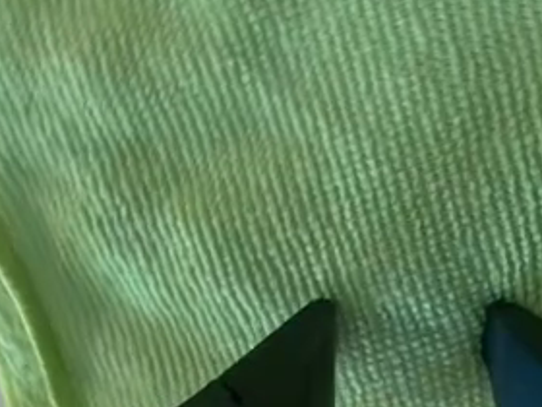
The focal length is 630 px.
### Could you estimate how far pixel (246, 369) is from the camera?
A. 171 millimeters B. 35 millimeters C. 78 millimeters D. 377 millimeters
C

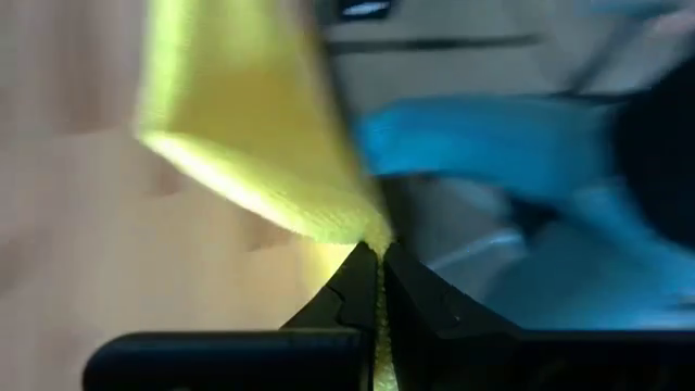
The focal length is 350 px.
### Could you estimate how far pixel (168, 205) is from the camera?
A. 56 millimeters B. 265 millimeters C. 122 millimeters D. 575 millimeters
B

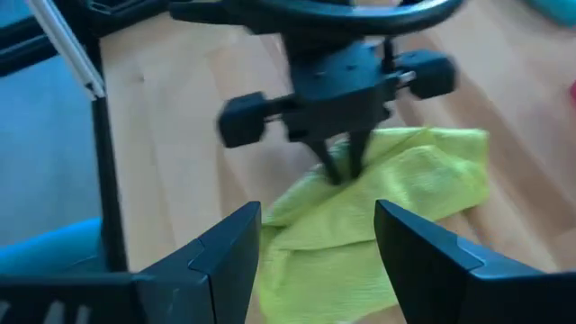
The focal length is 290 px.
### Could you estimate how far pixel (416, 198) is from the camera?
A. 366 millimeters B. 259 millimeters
B

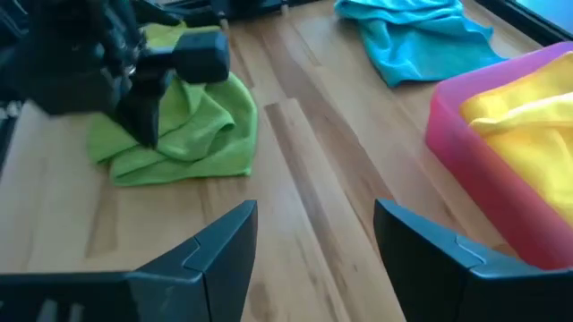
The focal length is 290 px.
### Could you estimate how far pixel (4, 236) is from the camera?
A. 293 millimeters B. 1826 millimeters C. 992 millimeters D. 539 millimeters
A

